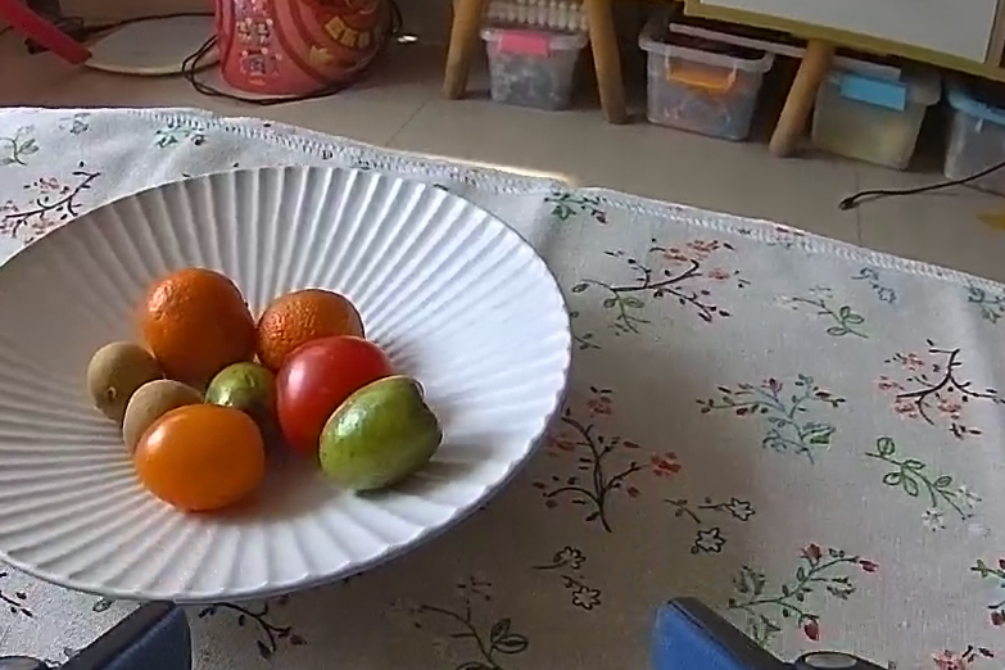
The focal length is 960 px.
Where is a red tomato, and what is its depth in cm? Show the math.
Pixel: (329, 386)
Edges: (279, 426), (364, 338)
Size in pixels = sqrt((364 - 279)**2 + (426 - 338)**2) = 122 px
Physical size ~ 3.5 cm
Distance = focal length * physical size / size in pixels = 960 * 3.5 / 122 = 27.5 cm
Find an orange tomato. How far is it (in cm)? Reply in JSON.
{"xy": [198, 457], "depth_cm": 25.7}
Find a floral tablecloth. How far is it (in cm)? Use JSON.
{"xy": [942, 547], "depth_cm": 27.2}
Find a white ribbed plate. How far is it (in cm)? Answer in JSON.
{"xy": [18, 496], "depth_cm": 25.5}
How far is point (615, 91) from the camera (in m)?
1.171
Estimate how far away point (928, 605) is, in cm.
25.5
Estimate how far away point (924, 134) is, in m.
1.109
